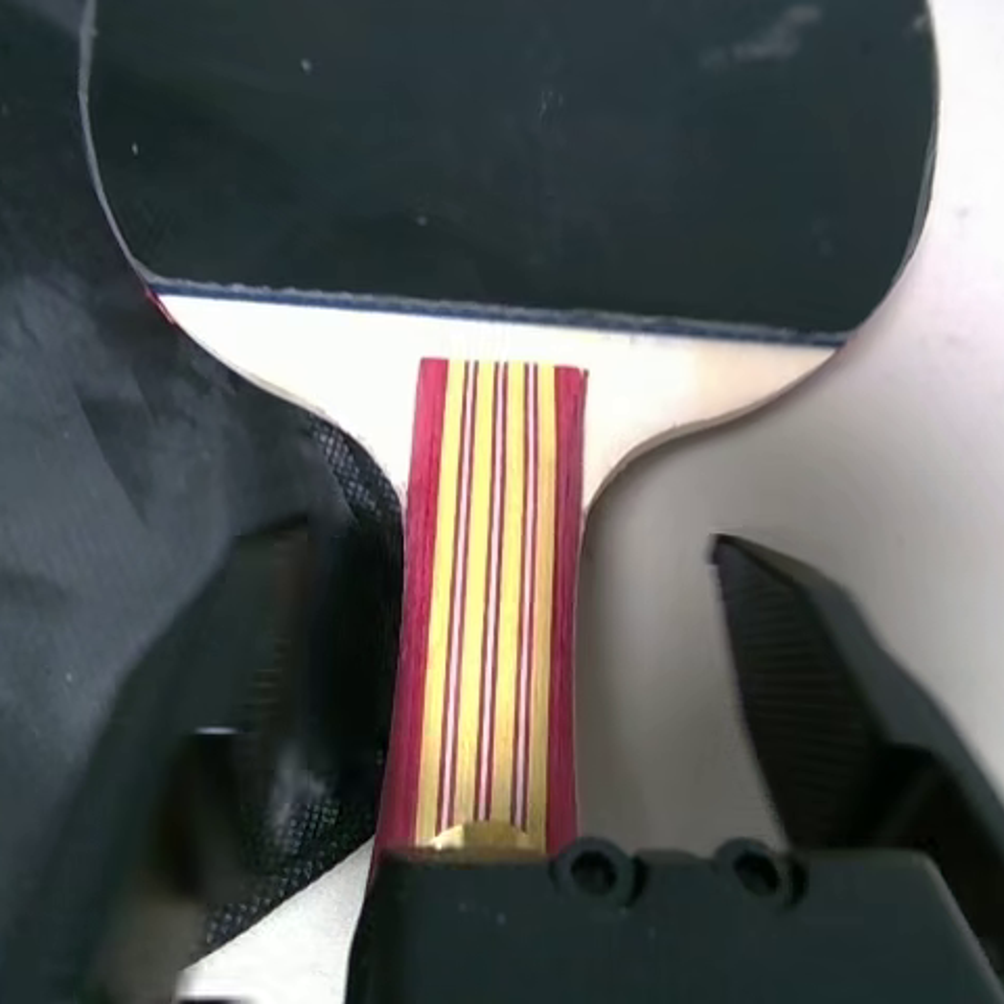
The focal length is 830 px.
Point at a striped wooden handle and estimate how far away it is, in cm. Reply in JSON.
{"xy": [492, 628], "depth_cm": 11.9}
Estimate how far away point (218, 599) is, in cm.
10.3
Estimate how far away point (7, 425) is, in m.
0.147
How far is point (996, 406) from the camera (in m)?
0.143
